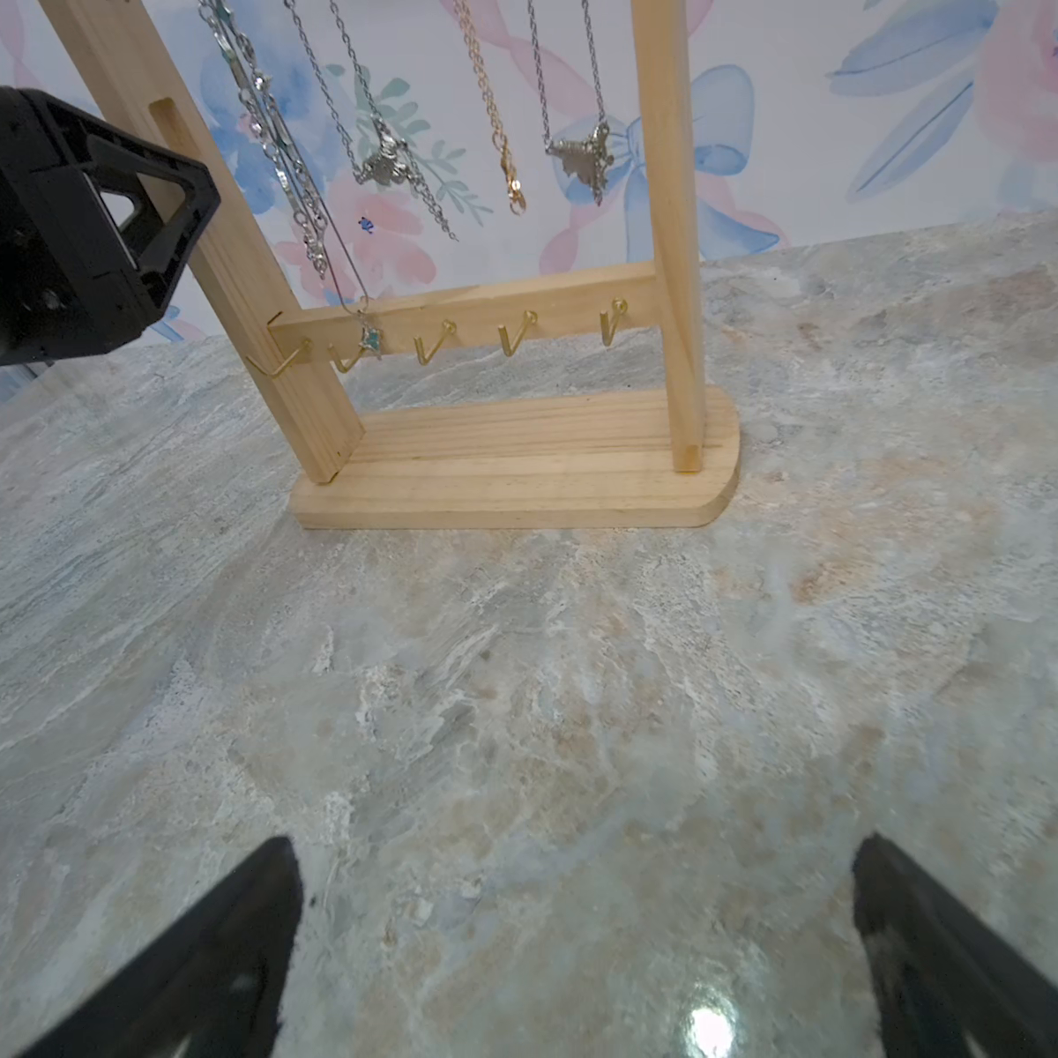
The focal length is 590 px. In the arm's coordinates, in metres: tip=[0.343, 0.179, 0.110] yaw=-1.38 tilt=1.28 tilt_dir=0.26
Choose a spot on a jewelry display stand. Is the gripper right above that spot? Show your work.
Jewelry display stand: pixel (631, 457)
Where the gripper would land: (671, 1007)
Gap right in the picture ≈ 0.002 m
Gap up in the picture ≈ 0.208 m
Picture right, in the arm's axes = (cos(yaw), sin(yaw)) = (cos(-1.38), sin(-1.38)) = (0.190, -0.982)
Picture up, in the arm's axes = (-sin(yaw), cos(yaw)) = (0.982, 0.190)
Move = gap right × picture right + gap up × picture up = 0.002 × (0.190, -0.982) + 0.208 × (0.982, 0.190) = (0.205, 0.038) m
New position = tip + move = (0.343, 0.179) + (0.205, 0.038) = (0.548, 0.217) m
Length of the move = √(0.205² + 0.038²) = 0.208 m
Lined up (within 0.02 m)? 0.208 ≥ 0.02, so no
